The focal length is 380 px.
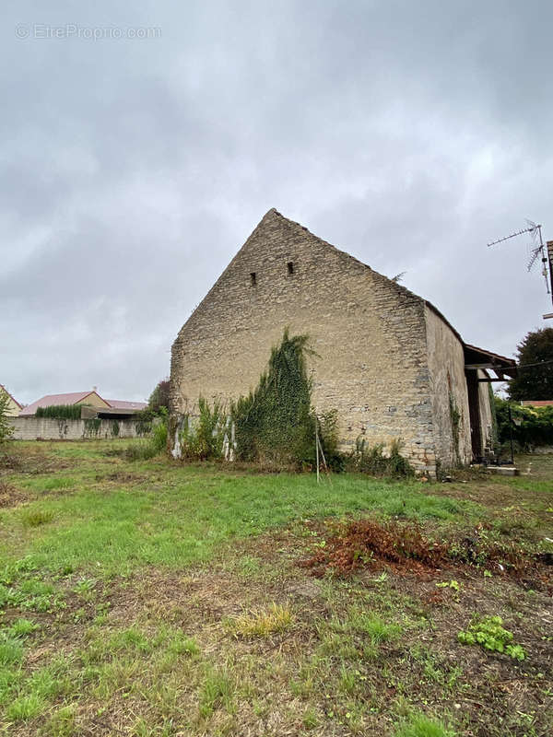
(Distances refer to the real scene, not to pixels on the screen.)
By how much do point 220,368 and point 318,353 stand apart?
13.3ft

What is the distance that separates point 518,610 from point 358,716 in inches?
76.5

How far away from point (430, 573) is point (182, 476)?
8362 mm

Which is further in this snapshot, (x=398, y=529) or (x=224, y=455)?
(x=224, y=455)

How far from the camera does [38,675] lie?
2447 millimetres

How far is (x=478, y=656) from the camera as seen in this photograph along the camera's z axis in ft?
8.39

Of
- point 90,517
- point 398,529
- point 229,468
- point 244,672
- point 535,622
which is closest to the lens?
point 244,672

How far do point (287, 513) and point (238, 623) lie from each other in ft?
11.4

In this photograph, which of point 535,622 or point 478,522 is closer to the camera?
point 535,622

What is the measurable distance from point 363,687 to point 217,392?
1211 cm

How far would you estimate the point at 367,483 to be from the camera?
29.7 ft

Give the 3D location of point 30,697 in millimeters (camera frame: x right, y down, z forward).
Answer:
(-1452, 1947, 2229)

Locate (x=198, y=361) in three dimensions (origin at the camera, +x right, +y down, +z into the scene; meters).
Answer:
(-3.04, -0.27, 14.72)

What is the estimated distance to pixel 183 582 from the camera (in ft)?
12.5

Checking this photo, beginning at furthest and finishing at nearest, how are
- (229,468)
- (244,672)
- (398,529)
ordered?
(229,468) → (398,529) → (244,672)

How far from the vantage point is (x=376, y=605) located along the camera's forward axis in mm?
3254

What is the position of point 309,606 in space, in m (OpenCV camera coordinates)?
(0.28, 2.06, 3.26)

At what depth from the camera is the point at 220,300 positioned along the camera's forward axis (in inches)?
571

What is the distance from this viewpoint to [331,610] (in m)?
3.18

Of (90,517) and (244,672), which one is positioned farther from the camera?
(90,517)

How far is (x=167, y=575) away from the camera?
3.99m

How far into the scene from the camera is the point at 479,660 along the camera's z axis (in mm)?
2512

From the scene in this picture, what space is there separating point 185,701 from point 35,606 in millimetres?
2119
